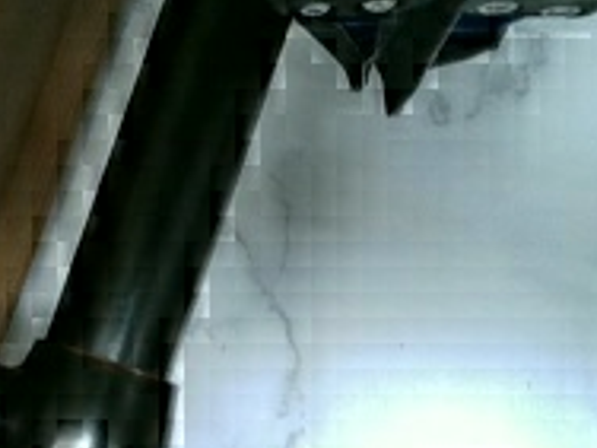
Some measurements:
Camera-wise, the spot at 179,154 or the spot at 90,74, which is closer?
the spot at 179,154
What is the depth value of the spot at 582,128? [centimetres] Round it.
about 23 centimetres
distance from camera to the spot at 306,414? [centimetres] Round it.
about 22 centimetres
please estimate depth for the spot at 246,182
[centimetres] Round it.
about 23 centimetres
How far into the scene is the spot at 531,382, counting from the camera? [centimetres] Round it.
about 22 centimetres
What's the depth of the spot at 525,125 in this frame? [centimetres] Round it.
about 23 centimetres
